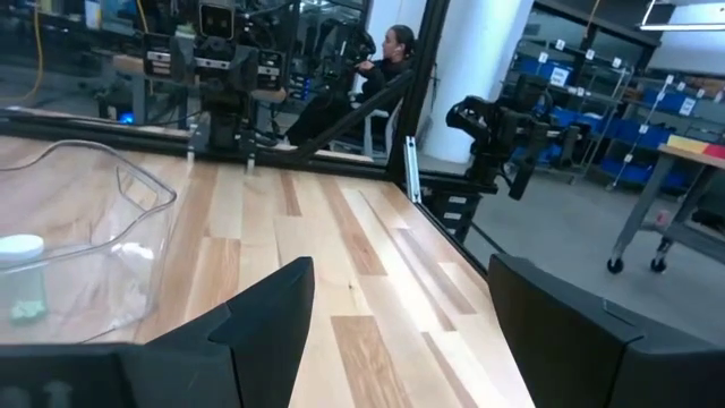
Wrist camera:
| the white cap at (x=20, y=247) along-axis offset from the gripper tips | 14 centimetres |
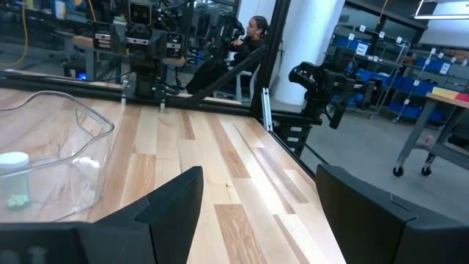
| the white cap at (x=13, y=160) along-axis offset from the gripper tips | 14 centimetres |
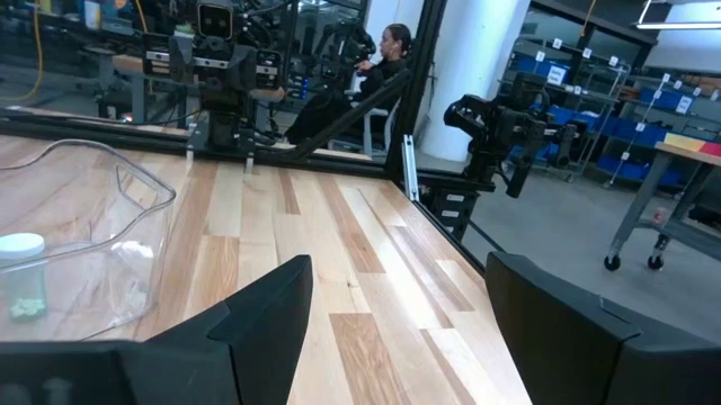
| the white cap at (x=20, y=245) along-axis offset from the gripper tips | 14 centimetres |
